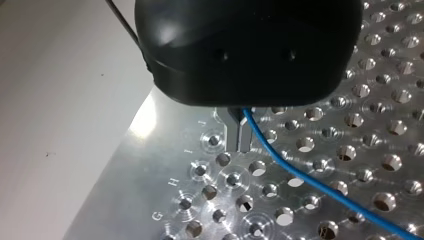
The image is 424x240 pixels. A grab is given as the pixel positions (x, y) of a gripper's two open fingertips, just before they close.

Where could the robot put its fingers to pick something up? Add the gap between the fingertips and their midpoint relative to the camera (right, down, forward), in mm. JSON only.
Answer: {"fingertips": [[258, 174], [284, 130]], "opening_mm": 28, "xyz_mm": [29, 12, 159]}

